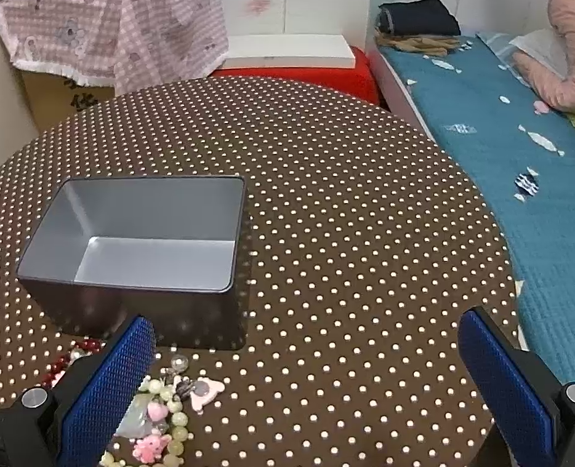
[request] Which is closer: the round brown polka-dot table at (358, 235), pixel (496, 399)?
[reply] Pixel (496, 399)
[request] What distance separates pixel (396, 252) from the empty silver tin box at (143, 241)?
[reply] 20.7 cm
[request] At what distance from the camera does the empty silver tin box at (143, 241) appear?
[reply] 30.1 cm
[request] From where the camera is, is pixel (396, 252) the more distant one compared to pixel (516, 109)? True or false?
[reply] False
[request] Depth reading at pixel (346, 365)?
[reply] 23.5 cm
